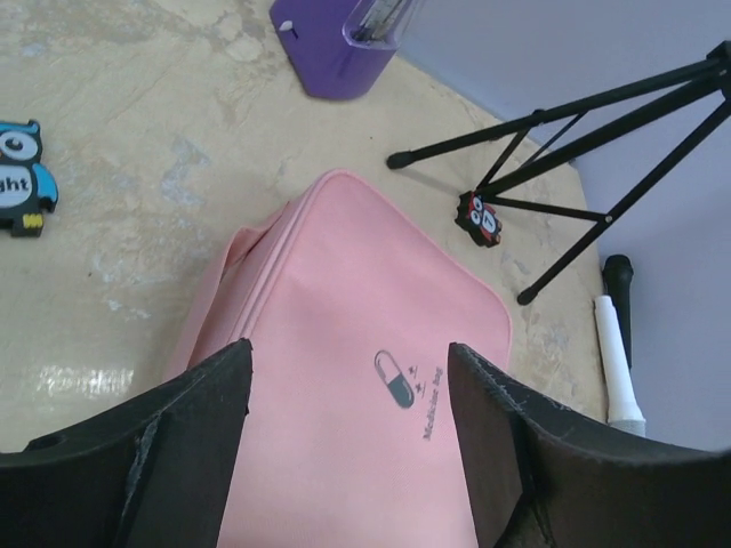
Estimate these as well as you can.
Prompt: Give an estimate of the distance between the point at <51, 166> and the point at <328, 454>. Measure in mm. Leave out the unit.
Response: 248

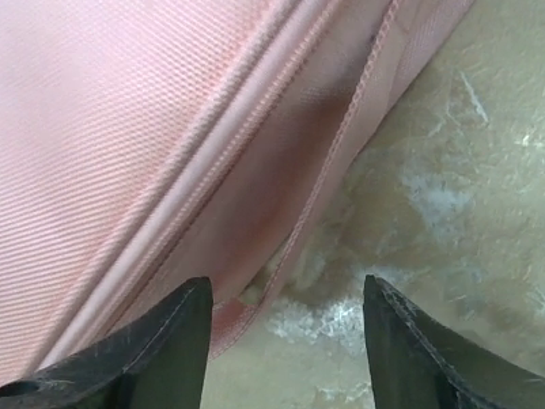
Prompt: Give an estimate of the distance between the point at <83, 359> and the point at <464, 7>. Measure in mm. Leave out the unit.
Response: 162

